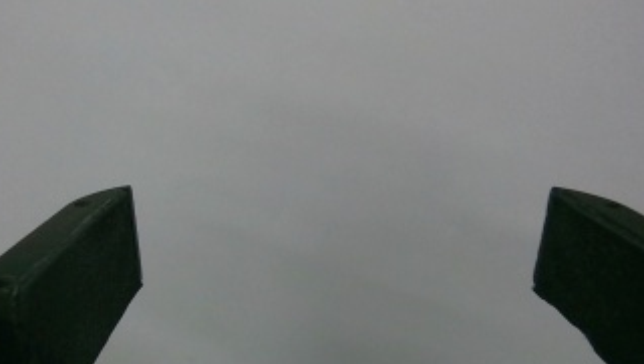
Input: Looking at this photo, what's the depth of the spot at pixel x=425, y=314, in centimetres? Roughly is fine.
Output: 16 cm
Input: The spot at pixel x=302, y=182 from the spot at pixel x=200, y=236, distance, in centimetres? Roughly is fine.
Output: 5 cm
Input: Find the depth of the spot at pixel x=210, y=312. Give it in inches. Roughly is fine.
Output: 6 in
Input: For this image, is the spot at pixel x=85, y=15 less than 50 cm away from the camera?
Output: yep
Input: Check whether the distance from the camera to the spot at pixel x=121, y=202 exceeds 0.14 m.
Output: nope
